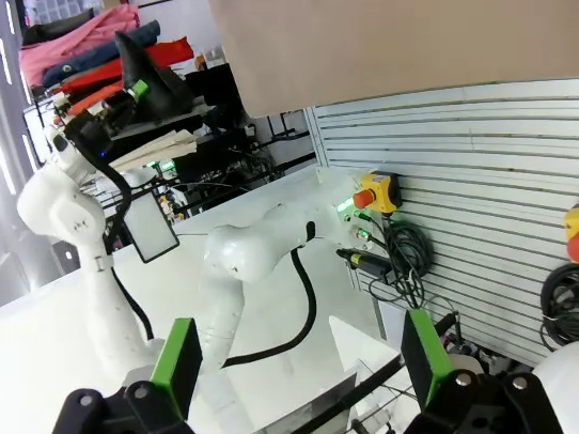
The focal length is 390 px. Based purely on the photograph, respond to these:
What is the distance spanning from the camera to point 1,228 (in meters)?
2.87

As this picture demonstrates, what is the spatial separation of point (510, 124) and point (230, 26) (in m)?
0.71

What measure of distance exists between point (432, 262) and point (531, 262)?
27.1cm

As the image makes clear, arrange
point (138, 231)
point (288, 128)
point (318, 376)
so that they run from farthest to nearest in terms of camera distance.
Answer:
point (288, 128), point (318, 376), point (138, 231)

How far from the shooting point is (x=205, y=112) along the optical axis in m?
2.08

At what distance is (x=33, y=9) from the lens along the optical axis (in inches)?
152.40

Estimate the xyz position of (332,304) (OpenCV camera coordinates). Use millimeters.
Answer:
(249, 504, 2202)

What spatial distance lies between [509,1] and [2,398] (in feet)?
6.18

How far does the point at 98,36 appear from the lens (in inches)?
70.69

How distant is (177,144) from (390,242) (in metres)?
1.45

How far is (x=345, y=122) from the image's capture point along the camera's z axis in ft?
3.04

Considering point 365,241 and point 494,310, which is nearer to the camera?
point 494,310

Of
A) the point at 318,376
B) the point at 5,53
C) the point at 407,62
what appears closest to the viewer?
the point at 407,62

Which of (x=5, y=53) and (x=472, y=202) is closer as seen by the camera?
(x=472, y=202)

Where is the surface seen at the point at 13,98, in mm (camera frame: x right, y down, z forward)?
(-3549, -1491, 3923)

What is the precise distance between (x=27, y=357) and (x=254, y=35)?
4.554ft

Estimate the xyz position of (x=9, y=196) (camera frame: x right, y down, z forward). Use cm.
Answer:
(-285.8, -19.7, 322.8)

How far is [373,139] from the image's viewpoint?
0.87 m

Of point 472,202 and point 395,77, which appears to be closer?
point 395,77

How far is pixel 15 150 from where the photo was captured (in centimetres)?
371.7

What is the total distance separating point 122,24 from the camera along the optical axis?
1.84 meters

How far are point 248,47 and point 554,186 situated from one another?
2.402 ft

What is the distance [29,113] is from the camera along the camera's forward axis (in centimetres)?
405.2
